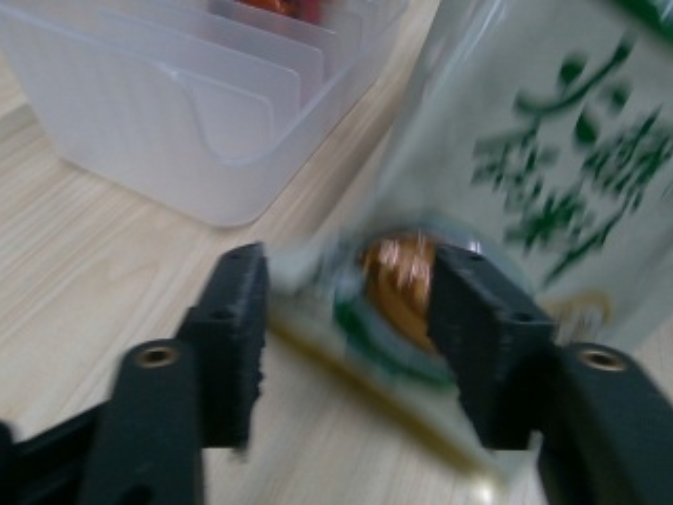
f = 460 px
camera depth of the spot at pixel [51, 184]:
234 mm
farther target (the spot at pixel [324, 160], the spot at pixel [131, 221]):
the spot at pixel [324, 160]
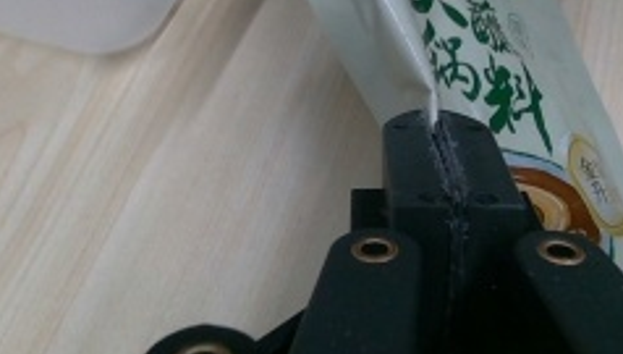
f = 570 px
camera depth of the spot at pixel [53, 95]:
207 mm
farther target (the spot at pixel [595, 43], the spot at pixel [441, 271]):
the spot at pixel [595, 43]
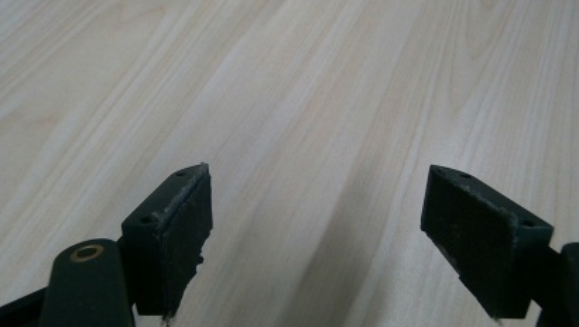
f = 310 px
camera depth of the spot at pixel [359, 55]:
167 mm
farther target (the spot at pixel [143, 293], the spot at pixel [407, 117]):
the spot at pixel [407, 117]
